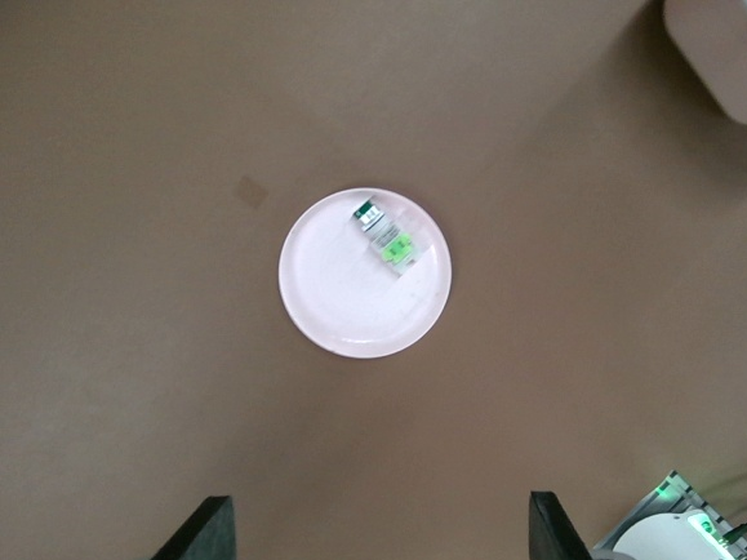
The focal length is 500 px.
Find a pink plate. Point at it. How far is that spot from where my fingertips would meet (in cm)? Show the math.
Where the fingertips would meet: pixel (385, 504), depth ≈ 16.4 cm
Pink plate: pixel (323, 298), depth ≈ 55.2 cm
Forward = object depth − fingertip depth = 55.2 − 16.4 = 38.8 cm
Right of the fingertips ≈ -9.3 cm
Down from the fingertips ≈ -8.1 cm
Straight-line distance = √(forward² + right² + down²) = √(38.8² + (-9.3)² + (-8.1)²) = 40.7 cm
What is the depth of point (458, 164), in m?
0.544
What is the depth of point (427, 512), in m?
0.637
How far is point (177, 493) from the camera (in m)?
0.581
